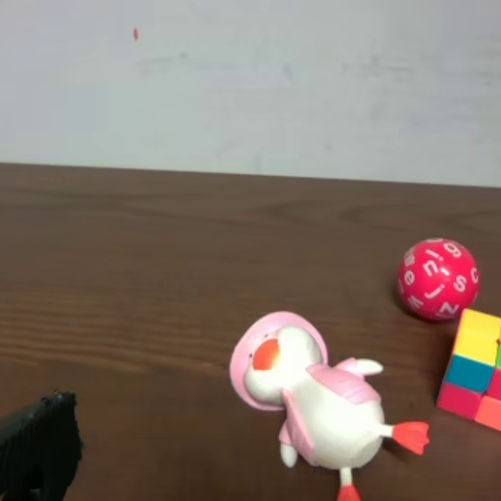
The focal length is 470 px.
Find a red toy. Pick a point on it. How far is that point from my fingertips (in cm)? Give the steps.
Where the fingertips would meet: at (291, 418), depth: about 9.5 cm
Red toy: at (438, 275), depth: about 34.5 cm
Forward = object depth - fingertip depth = 34.5 - 9.5 = 25.0 cm
Right of the fingertips: about 10.5 cm
Down from the fingertips: about -1.7 cm
Total distance = sqrt(forward^2 + right^2 + down^2) = sqrt(25.0^2 + 10.5^2 + (-1.7)^2) = 27.2 cm
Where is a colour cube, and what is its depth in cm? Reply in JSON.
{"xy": [488, 387], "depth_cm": 27.8}
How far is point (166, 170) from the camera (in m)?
0.61
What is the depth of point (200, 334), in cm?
35.5
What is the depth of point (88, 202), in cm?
52.8
